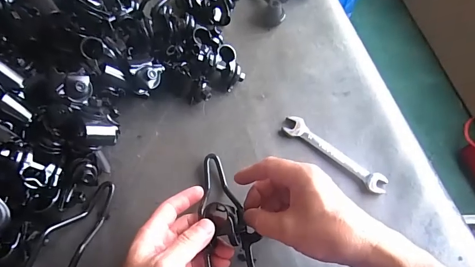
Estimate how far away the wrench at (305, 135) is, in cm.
41.8
